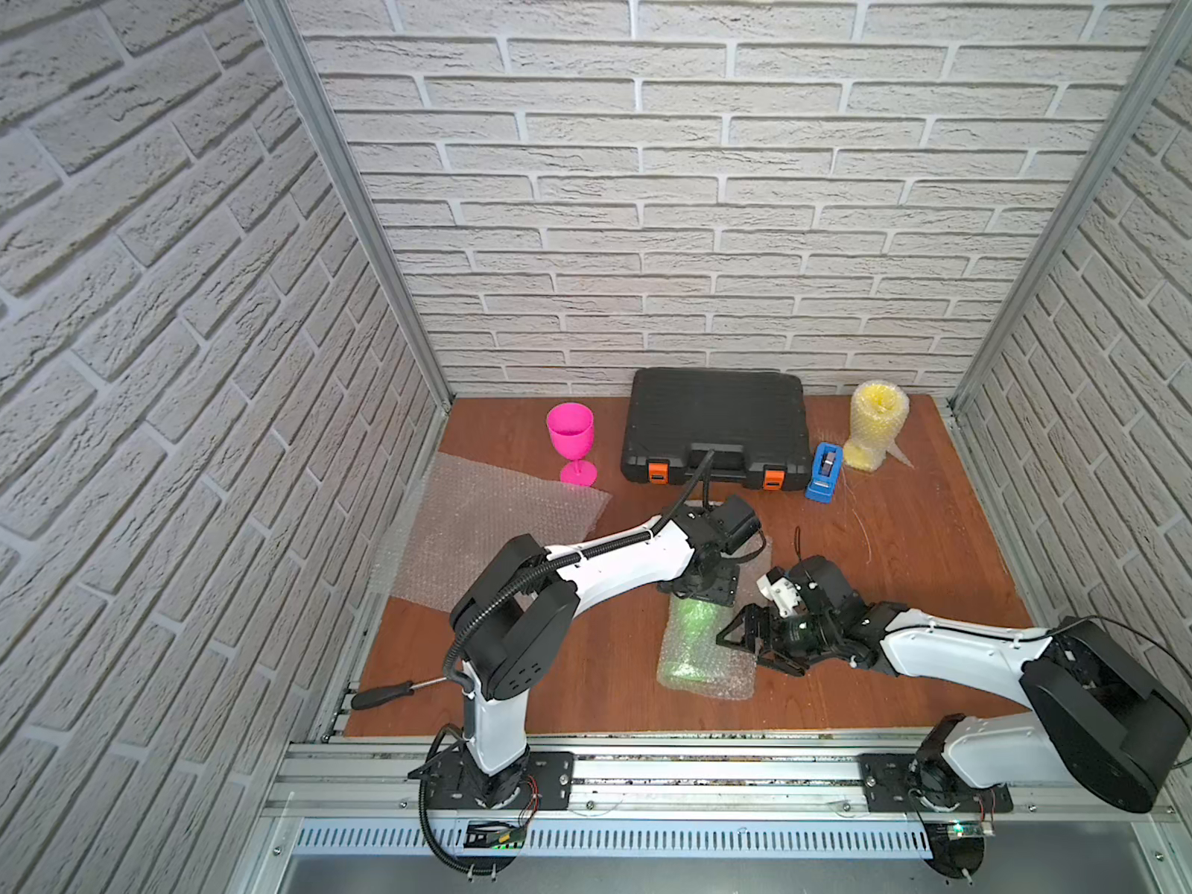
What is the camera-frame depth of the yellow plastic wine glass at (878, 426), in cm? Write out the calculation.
Physical size ≈ 18.7 cm
Edges: (872, 472), (883, 379)
Apparent size = sqrt((883 - 872)^2 + (472 - 379)^2) = 94 px
Focal length ≈ 540 px
Depth = focal length * physical size / apparent size = 540 * 18.7 / 94 = 107.4 cm
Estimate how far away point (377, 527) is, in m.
1.00
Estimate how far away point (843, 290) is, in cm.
105.7
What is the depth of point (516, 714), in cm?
58.8
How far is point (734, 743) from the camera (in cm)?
81.7
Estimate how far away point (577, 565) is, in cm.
51.5
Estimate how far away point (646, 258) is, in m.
1.01
